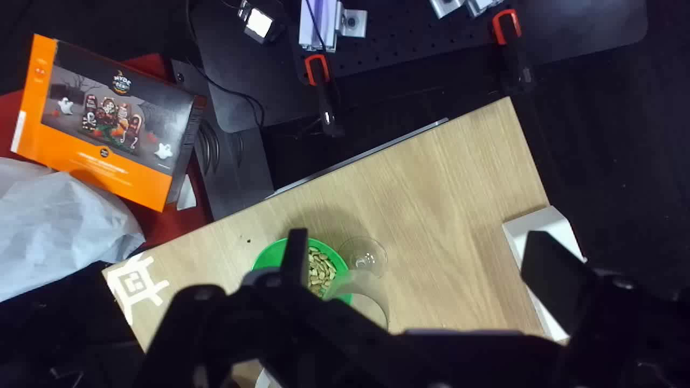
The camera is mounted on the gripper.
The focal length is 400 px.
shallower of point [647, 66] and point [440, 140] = Point [440, 140]
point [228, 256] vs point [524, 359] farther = Point [228, 256]
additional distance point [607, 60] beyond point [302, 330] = 1147mm
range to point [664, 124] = 1252mm
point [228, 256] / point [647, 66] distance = 1367mm
